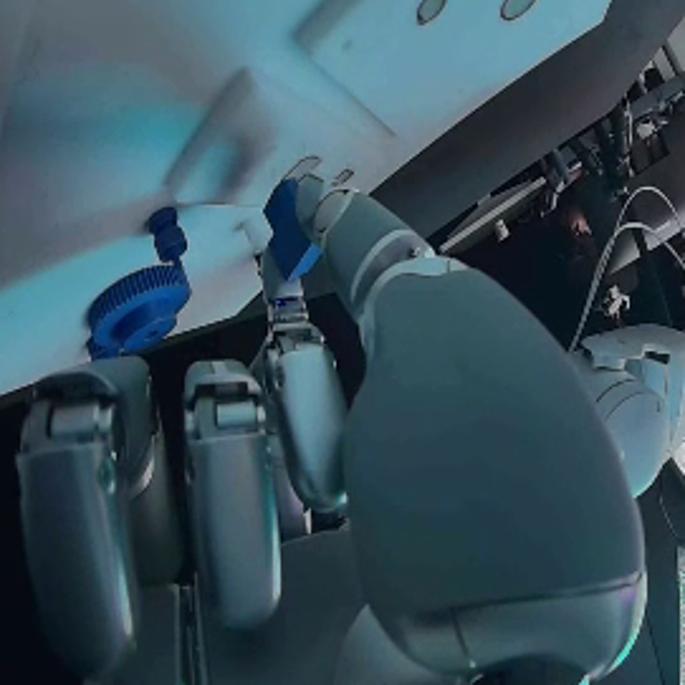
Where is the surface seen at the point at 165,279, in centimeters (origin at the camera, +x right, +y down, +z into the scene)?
(-9.5, -2.6, 16.9)

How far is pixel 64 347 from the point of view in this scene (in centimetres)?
16.9

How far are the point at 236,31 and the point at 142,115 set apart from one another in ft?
0.110

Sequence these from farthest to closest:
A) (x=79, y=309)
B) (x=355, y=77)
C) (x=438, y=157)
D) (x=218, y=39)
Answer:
(x=438, y=157), (x=79, y=309), (x=355, y=77), (x=218, y=39)

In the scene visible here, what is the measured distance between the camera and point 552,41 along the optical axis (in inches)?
5.74

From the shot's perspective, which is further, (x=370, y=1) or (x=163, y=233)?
(x=163, y=233)

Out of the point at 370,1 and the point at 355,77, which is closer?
the point at 370,1

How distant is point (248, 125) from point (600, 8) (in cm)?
20.8

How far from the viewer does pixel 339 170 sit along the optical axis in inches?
6.79

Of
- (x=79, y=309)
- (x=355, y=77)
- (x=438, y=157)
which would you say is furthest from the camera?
(x=438, y=157)

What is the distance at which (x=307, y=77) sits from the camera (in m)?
0.106

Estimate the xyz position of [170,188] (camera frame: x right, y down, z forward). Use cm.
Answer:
(-6.7, -4.7, 11.9)

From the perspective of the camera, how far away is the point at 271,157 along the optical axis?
0.132 metres

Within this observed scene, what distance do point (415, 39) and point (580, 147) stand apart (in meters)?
0.717

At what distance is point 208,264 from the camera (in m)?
0.205

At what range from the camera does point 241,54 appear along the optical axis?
3.37 inches

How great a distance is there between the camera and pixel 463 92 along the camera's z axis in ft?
0.542

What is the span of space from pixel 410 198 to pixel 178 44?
28.8cm

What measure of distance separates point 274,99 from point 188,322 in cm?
21.4

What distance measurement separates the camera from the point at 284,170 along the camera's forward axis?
146mm

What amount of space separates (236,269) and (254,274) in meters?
0.031

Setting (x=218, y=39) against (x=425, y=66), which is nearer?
(x=218, y=39)

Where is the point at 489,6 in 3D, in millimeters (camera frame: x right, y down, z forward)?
(56, -106, 101)
